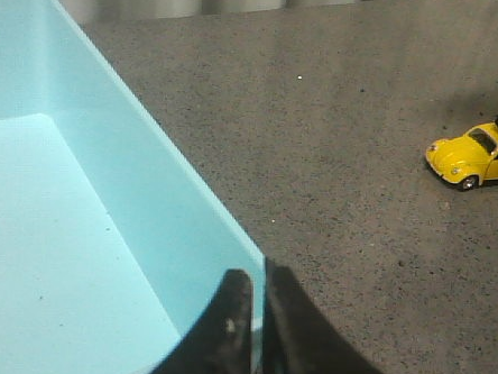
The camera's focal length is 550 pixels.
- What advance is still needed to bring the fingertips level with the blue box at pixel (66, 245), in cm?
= 20.2
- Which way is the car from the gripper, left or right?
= right
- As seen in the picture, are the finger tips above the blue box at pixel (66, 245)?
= no
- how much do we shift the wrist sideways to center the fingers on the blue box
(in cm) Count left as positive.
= 11.1
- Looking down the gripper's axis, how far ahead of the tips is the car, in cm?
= 32.6
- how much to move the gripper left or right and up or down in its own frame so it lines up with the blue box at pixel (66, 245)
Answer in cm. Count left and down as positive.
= 11.1, 8.3
